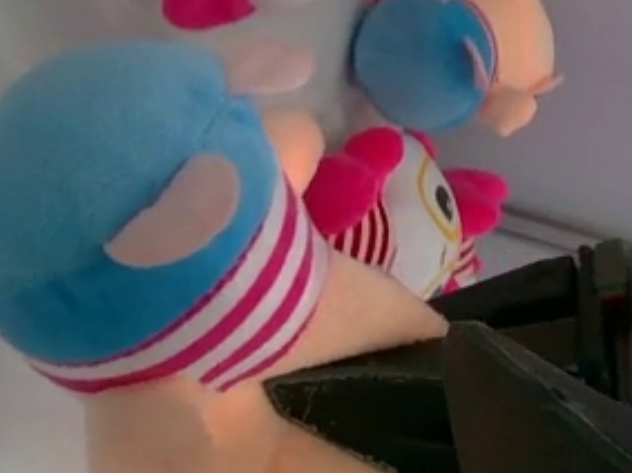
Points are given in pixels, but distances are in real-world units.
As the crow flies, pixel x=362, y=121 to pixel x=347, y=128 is 11mm.
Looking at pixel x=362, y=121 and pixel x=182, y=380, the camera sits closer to pixel x=182, y=380.
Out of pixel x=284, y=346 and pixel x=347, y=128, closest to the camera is pixel x=284, y=346.
